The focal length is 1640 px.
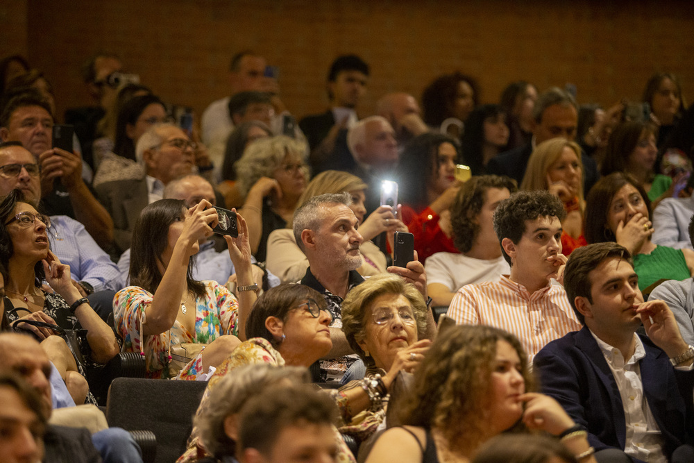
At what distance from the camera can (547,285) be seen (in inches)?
247

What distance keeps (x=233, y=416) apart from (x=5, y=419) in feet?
2.18

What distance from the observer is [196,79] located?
12.5 meters

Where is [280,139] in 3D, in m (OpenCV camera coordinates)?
(-0.36, -0.50, 8.89)

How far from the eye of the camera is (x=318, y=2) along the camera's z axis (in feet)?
42.5

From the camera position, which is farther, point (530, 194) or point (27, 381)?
point (530, 194)

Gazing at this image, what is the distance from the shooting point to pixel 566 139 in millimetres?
9423

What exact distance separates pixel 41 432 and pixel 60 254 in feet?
12.7

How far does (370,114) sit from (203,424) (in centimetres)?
953

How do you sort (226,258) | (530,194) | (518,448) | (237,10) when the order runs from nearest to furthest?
(518,448) < (530,194) < (226,258) < (237,10)

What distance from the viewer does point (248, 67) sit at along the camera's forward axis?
1132 centimetres

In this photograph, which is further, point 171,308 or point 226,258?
point 226,258

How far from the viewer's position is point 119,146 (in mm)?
9453

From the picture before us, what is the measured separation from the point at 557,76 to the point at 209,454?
34.1 ft

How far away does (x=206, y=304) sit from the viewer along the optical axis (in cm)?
615

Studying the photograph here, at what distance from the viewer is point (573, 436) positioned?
394 centimetres

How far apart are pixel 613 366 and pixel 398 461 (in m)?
1.64

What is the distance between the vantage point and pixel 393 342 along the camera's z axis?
5184mm

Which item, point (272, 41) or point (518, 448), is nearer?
point (518, 448)

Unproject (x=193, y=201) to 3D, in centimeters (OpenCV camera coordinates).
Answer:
(-70, -14, 749)

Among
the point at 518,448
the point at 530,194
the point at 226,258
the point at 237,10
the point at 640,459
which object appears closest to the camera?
the point at 518,448

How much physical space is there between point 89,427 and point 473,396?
0.98m

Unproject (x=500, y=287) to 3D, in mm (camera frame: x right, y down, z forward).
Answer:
(579, 212, 6177)
